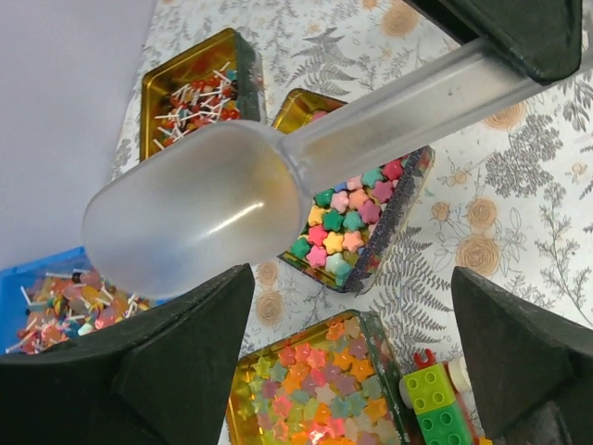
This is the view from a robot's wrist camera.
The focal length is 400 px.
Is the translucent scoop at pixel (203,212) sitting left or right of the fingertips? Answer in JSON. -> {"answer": "left"}
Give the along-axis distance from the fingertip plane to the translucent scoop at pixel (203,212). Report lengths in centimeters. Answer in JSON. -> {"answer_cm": 1.4}
